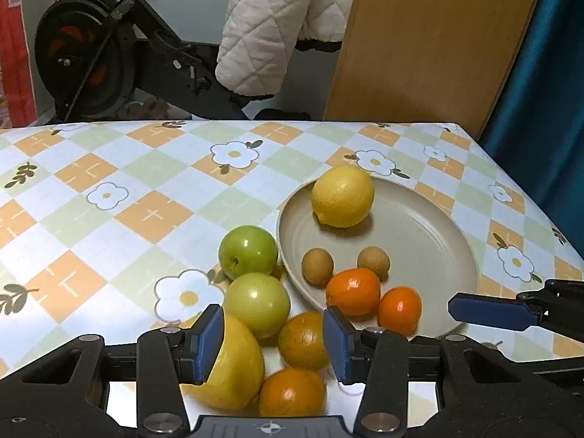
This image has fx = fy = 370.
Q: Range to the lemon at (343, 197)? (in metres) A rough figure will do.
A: ~0.33 metres
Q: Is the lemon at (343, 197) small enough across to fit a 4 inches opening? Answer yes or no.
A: yes
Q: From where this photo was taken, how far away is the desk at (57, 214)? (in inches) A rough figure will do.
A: ~13 inches
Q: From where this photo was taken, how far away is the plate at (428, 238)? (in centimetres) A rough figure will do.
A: ~36 centimetres
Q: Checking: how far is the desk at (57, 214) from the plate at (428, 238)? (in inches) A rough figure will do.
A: ~15 inches
